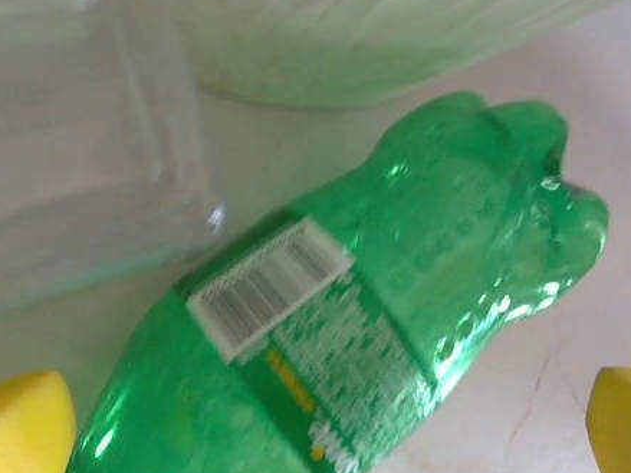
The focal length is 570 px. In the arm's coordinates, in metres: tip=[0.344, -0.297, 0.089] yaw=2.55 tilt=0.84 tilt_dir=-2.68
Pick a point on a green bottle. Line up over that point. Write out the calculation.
Green bottle: at (406, 305)
Where the gripper would land: (298, 393)
Offset right in the picture ≈ 0.022 m
Offset up in the picture ≈ 0.016 m
Picture right, in the arm's axes = (cos(yaw), sin(yaw)) = (cos(2.55), sin(2.55)) = (-0.830, 0.558)
Picture up, in the arm's axes = (-sin(yaw), cos(yaw)) = (-0.558, -0.830)
Move = offset right * picture right + offset up * picture up = 0.022 * (-0.830, 0.558) + 0.016 * (-0.558, -0.830) = (-0.027, -0.001) m
New position = tip + move = (0.344, -0.297) + (-0.027, -0.001) = (0.317, -0.298) m
Length of the move = sqrt((-0.027)^2 + (-0.001)^2) = 0.027 m
Lined up before the move (within 0.02 m)? 0.027 >= 0.02, so no
